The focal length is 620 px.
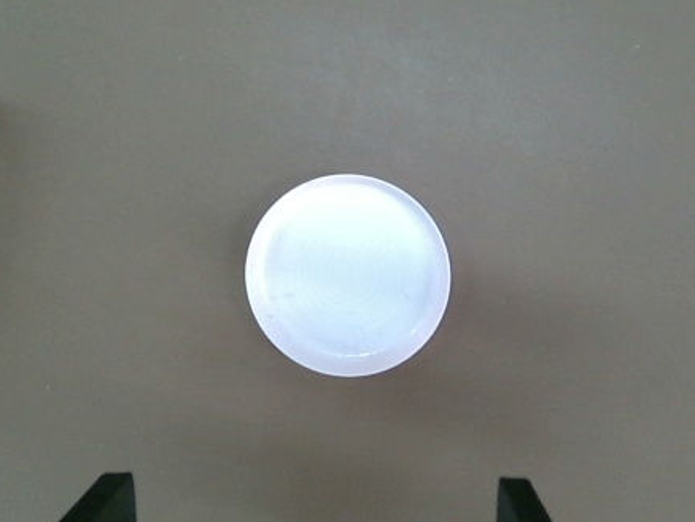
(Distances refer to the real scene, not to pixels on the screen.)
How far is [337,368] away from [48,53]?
393 millimetres

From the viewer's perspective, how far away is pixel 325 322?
573 millimetres

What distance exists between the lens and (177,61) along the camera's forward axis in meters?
0.559

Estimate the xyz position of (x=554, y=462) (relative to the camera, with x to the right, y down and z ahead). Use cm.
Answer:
(19.8, 19.2, 57.8)

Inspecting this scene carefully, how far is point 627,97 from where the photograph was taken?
0.525 meters

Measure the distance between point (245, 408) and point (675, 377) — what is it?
1.330ft

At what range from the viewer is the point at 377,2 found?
21.03 inches

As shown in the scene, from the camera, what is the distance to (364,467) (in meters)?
0.598

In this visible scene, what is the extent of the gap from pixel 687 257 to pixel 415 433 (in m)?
0.296

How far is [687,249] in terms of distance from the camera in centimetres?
53.8

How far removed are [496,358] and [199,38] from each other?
0.397m

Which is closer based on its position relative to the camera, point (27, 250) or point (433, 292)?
point (433, 292)

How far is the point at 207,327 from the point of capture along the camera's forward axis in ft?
1.946

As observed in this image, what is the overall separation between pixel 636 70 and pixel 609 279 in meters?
0.182

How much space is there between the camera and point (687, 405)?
558 mm

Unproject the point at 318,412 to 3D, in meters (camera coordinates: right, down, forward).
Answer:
(-0.027, 0.147, 0.595)

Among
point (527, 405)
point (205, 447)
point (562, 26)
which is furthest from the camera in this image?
point (205, 447)

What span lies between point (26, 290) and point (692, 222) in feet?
2.056

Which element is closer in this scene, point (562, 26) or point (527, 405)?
point (562, 26)

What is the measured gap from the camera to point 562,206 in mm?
544

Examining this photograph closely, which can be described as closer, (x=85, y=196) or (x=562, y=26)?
(x=562, y=26)

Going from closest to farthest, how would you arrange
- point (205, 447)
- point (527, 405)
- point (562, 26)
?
point (562, 26)
point (527, 405)
point (205, 447)

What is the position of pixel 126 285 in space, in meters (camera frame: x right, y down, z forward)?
(-0.212, 0.024, 0.595)
